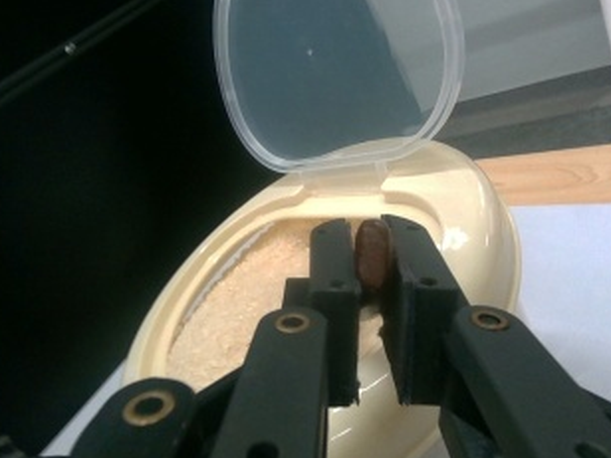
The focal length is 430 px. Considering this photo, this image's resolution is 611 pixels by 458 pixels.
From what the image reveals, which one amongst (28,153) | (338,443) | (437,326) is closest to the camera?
(437,326)

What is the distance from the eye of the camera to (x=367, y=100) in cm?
20.6

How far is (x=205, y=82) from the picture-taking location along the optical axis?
1317 mm

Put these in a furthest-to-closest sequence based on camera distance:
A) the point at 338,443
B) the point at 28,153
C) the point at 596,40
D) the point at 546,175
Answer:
the point at 596,40
the point at 28,153
the point at 546,175
the point at 338,443

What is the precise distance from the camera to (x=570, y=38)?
1.499 meters

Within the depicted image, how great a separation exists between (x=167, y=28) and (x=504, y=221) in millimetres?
1298

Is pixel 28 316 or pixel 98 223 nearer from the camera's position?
pixel 28 316

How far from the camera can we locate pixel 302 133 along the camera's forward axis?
0.250m

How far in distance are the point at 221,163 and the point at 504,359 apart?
1354 mm

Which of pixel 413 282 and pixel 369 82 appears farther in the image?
pixel 369 82

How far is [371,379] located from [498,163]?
1.291ft

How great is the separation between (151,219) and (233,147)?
1.134 feet

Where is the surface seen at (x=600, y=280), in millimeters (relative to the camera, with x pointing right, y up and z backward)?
(193, -34, -271)

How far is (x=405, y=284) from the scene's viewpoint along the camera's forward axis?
0.079m

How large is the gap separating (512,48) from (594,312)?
1.668 m

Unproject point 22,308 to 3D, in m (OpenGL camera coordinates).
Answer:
(-0.664, -0.187, -1.042)

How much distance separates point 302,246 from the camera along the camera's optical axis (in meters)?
0.258

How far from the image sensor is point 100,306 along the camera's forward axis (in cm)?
114.6

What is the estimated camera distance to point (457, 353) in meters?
0.069

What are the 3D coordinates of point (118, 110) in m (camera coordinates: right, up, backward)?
(-0.492, 0.314, -1.158)

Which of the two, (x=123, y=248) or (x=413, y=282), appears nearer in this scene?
(x=413, y=282)

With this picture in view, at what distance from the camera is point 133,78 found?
117.9 centimetres

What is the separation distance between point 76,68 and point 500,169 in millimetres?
1060
